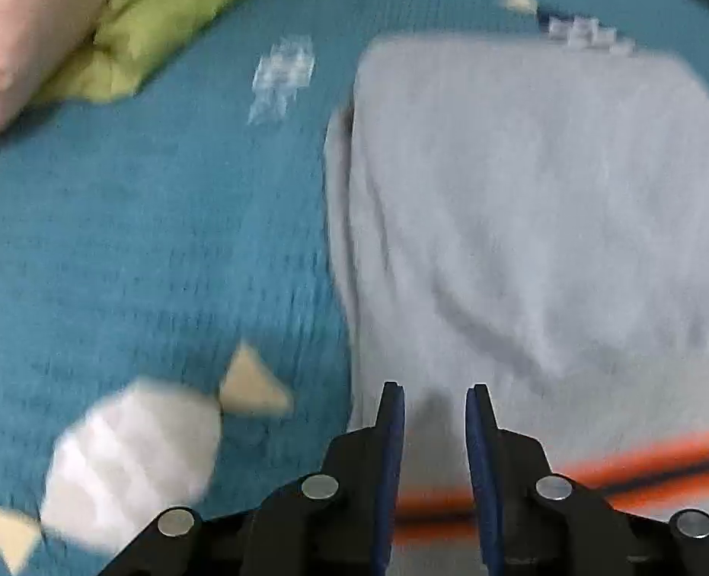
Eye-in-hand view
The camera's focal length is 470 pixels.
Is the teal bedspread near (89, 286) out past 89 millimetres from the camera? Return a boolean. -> true
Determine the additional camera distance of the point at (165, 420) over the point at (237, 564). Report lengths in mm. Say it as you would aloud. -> one hundred eighteen millimetres
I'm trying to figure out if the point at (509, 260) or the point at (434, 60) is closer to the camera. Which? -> the point at (509, 260)
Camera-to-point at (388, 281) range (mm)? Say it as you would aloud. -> one hundred ninety-four millimetres
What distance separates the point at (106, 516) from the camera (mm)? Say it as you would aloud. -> one hundred sixty-two millimetres
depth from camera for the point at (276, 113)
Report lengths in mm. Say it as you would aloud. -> two hundred seventy-four millimetres
